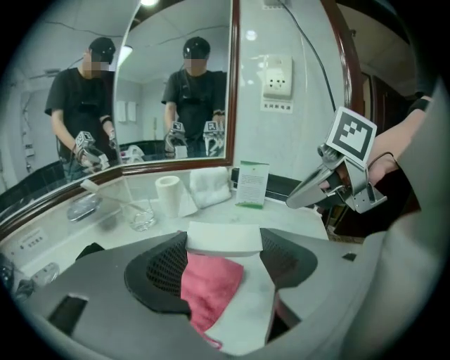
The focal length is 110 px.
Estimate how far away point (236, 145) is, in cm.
37.8
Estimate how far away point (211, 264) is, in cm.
15.6
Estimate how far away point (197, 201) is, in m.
0.321
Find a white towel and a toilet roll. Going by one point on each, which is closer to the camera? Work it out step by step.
White towel: pixel (209, 185), depth ≈ 34.5 cm
Toilet roll: pixel (177, 202), depth ≈ 26.3 cm
Compare the depths: 26.3 < 34.5
Closer to the camera: toilet roll
